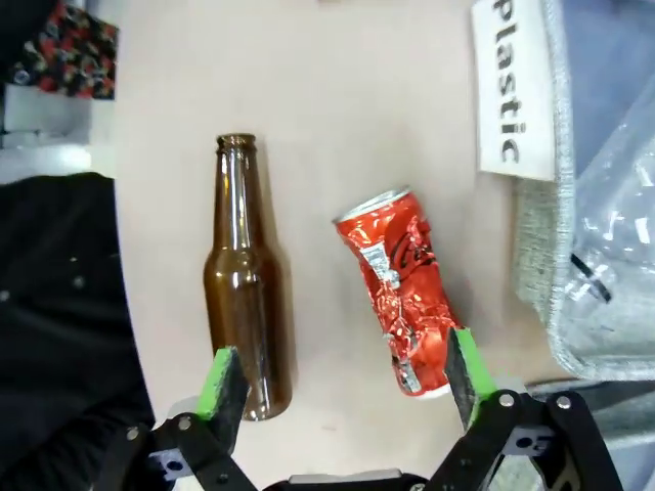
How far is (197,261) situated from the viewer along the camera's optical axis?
28.1cm

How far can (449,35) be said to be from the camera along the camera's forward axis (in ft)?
0.67

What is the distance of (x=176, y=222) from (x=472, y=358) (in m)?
0.24

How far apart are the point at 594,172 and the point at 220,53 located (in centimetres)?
27.5

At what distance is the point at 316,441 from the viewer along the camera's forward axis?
0.29 m

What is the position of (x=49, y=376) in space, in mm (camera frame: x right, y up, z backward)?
(-294, -133, -297)

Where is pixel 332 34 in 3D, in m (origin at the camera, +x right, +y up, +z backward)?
(0.003, 0.147, -0.223)

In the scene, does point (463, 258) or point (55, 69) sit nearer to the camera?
point (463, 258)

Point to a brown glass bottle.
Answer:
(244, 307)

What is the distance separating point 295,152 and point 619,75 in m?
0.24

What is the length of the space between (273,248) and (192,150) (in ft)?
0.32

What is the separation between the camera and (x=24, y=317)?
0.947 ft

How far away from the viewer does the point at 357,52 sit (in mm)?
222

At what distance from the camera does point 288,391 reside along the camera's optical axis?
25.4cm

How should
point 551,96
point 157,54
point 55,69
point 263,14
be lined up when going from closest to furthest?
point 551,96, point 263,14, point 157,54, point 55,69

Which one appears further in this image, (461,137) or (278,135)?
(278,135)

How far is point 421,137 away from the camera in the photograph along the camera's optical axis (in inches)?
8.82

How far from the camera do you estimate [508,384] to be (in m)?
0.11
